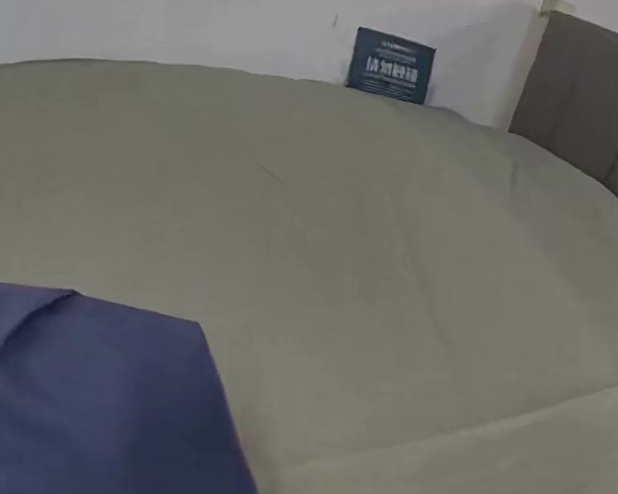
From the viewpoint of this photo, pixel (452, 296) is 0.289 metres away.
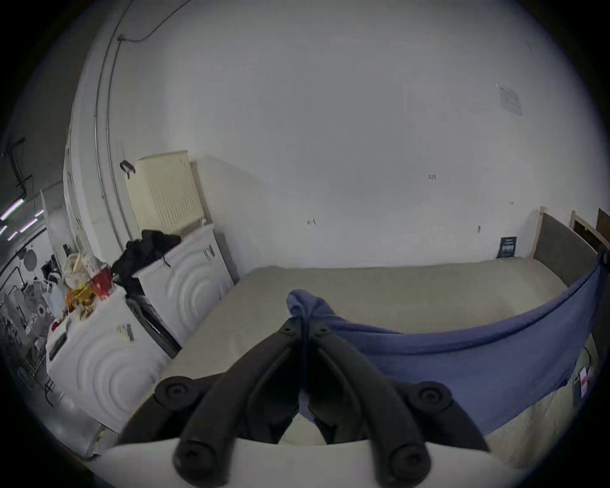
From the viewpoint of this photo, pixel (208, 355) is 0.542 metres away.
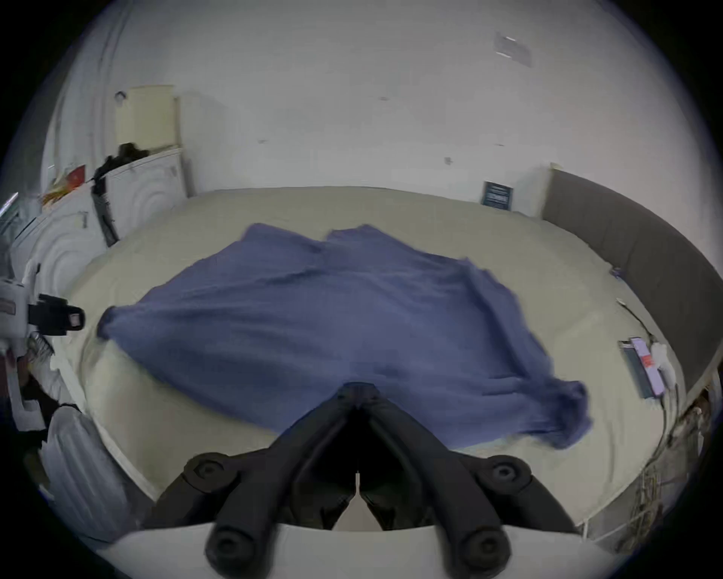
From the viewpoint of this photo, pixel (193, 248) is 0.398 metres away.
